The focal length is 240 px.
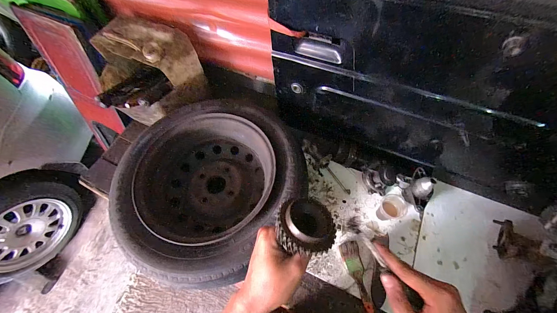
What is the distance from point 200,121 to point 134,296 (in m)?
1.073

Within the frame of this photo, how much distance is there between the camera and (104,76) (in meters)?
0.832

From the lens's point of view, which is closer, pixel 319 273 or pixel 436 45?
pixel 436 45

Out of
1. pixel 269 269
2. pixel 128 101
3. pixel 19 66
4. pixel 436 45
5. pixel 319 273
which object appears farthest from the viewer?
pixel 19 66

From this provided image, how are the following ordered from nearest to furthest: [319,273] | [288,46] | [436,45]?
[436,45], [288,46], [319,273]

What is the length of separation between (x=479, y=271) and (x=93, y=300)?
174.7 cm

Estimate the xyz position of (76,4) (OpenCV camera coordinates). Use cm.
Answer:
(-66.2, -49.9, 78.9)

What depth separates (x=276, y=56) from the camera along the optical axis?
0.640m

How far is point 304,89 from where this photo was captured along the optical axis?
715mm

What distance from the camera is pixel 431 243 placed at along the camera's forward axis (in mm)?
689

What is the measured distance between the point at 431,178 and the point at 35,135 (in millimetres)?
1730

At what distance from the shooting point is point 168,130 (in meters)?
0.739

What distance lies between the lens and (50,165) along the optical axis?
1.321m

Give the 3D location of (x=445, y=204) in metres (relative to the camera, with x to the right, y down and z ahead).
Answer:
(0.508, 0.146, 0.736)

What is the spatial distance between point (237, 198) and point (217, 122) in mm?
251

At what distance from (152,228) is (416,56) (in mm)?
728

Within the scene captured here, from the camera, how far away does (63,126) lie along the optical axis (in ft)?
4.365

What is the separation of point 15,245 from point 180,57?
137.3cm

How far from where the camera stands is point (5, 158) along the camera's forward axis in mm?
1120

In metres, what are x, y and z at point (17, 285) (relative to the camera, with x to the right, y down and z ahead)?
(-1.444, 0.717, 1.334)

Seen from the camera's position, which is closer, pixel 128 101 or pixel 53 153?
pixel 128 101

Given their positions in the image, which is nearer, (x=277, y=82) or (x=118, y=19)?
(x=277, y=82)

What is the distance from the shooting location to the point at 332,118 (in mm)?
768
